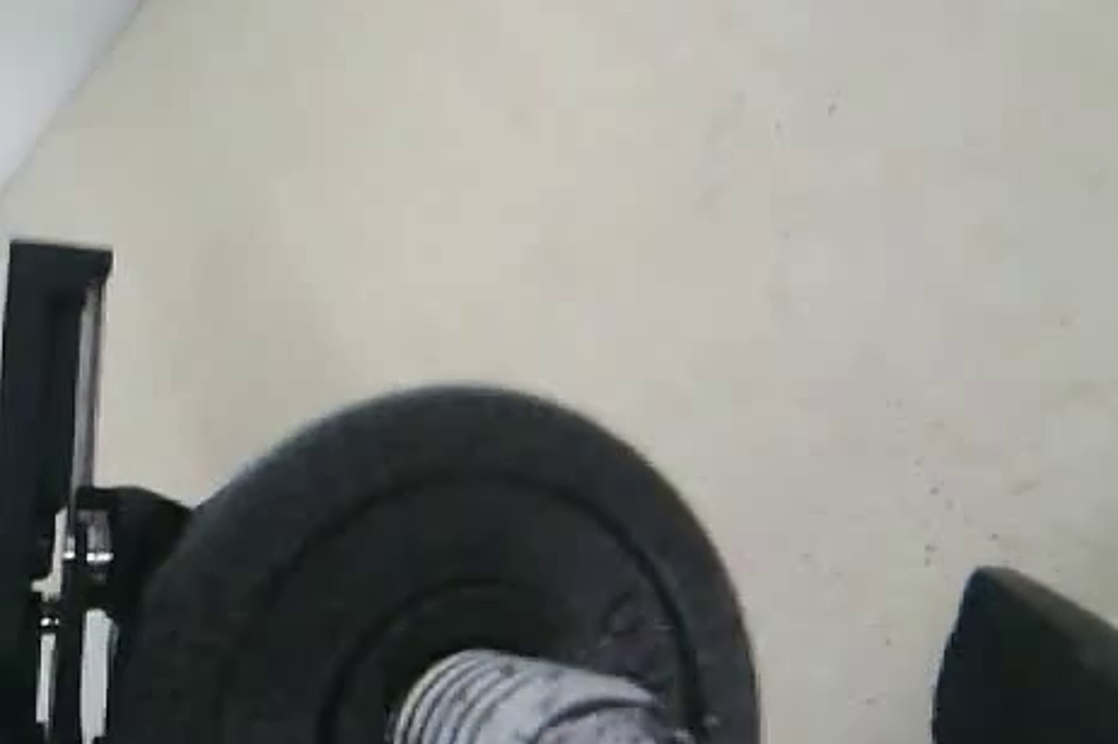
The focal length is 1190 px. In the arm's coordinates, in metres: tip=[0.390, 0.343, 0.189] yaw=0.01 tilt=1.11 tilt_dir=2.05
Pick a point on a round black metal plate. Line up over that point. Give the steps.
Round black metal plate: at (426, 525)
Spot straight below the gripper: (547, 681)
Error right in the picture ~ -0.005 m
Error up in the picture ~ 0.015 m
Picture right, in the arm's axes = (cos(yaw), sin(yaw)) = (cos(0.01), sin(0.01)) = (1.000, 0.010)
Picture up, in the arm's axes = (-sin(yaw), cos(yaw)) = (-0.010, 1.000)
Move = error right * picture right + error up * picture up = -0.005 * (1.000, 0.010) + 0.015 * (-0.010, 1.000) = (-0.005, 0.015) m
Target = tip + move = (0.390, 0.343) + (-0.005, 0.015) = (0.385, 0.358) m
Length of the move = sqrt((-0.005)**2 + 0.015**2) = 0.016 m
Lined up to begin with (within 0.02 m)? 0.016 < 0.02, so yes
